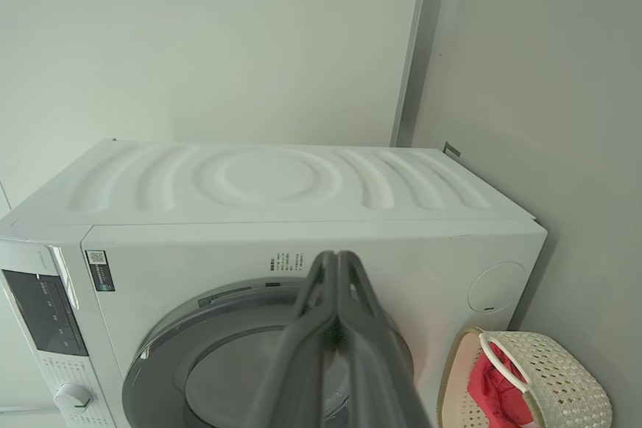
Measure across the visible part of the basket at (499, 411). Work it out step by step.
Actual size: about 25.9 cm
Endpoints: (437, 411), (611, 411)
Size in pixels = 611 - 437 = 174 px
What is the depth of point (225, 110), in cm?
89.7
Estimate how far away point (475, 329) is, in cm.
55.6
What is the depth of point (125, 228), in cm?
47.7
